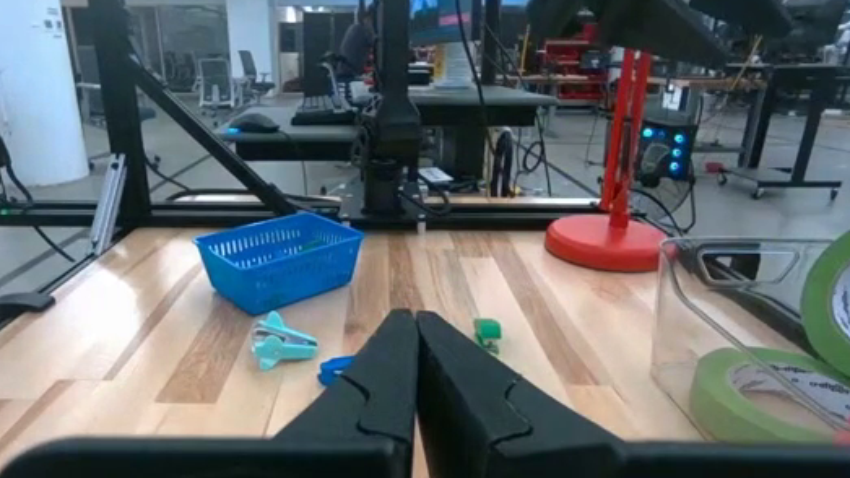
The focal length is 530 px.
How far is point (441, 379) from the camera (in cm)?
8.0
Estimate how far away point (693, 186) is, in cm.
352.9
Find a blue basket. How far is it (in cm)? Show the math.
Location: (278, 260)
Opposite edges: (209, 280), (359, 244)
Size in the image = sqrt((359 - 209)^2 + (280 - 244)^2) = 154 px
True size: about 15.8 cm
Distance = focal length * true size / size in the image = 530 * 15.8 / 154 = 54.4 cm
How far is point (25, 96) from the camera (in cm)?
337.9
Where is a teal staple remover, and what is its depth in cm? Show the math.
Location: (283, 343)
Opposite edges: (252, 345), (301, 332)
Size in the image = sqrt((301 - 252)^2 + (345 - 332)^2) = 51 px
True size: about 4.3 cm
Distance = focal length * true size / size in the image = 530 * 4.3 / 51 = 44.7 cm
